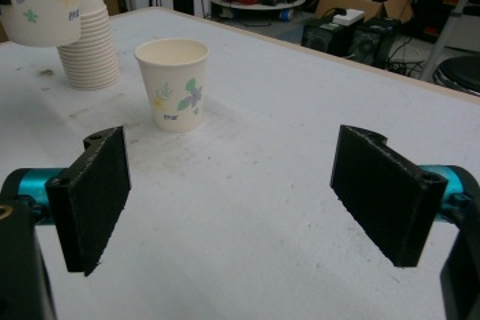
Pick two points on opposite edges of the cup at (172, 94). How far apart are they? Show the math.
Real size ≈ 9.9 cm
Opposite edges: (172, 39), (172, 131)
Apparent size = 131 - 39 = 92 px
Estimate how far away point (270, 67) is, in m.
0.44
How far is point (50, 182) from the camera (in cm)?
7.1
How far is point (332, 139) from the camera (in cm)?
30.5
